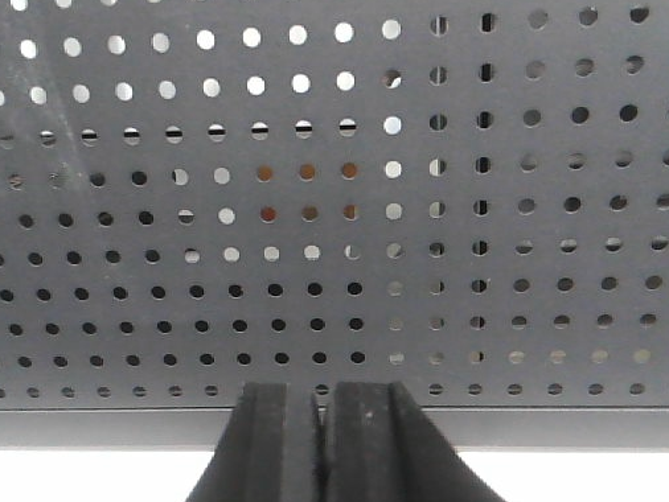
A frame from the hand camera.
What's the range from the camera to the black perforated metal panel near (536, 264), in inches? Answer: ~9.6 in.
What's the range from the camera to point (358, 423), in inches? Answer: ~3.7 in.
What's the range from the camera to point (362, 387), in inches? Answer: ~4.1 in.
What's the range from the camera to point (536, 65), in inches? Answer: ~8.5 in.
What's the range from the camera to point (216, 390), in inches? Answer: ~10.5 in.
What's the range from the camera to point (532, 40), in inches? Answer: ~8.3 in.
